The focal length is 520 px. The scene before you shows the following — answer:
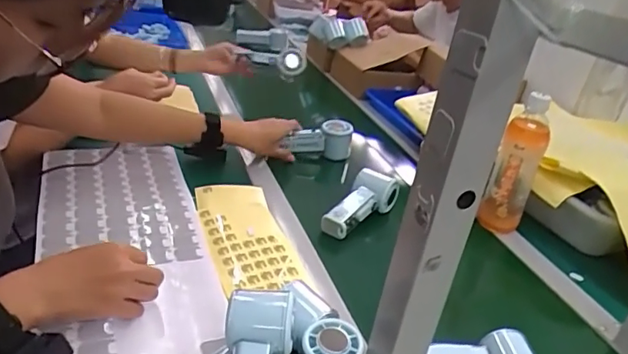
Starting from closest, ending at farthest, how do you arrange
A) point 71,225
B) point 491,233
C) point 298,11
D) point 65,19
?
1. point 65,19
2. point 71,225
3. point 491,233
4. point 298,11

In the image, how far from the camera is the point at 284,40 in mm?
1733

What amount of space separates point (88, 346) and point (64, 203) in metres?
0.265

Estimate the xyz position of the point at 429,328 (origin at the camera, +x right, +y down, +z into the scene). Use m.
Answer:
(0.102, 0.133, 0.457)

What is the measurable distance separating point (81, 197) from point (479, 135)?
1.912ft

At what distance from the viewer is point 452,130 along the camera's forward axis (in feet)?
1.138

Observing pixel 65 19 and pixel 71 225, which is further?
pixel 71 225

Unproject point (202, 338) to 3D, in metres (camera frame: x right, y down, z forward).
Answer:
(-0.115, 0.167, 0.539)

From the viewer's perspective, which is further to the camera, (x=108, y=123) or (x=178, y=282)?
(x=108, y=123)

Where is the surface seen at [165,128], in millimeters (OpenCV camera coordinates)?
(-243, -80, 850)

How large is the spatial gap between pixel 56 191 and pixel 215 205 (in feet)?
0.740

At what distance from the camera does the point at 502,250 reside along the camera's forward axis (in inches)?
34.02

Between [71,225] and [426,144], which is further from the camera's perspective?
[71,225]

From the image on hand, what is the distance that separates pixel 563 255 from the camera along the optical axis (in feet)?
2.665

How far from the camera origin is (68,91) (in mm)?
734

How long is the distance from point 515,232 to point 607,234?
0.424ft

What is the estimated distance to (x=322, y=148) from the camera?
992 mm

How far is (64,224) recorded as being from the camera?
0.677m

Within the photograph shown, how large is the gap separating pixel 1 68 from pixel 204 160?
1.705 ft

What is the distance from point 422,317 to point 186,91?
859 millimetres

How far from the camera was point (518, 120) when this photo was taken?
2.487 feet

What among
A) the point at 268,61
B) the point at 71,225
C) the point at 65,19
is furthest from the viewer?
the point at 268,61

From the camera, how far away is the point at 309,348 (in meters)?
0.486
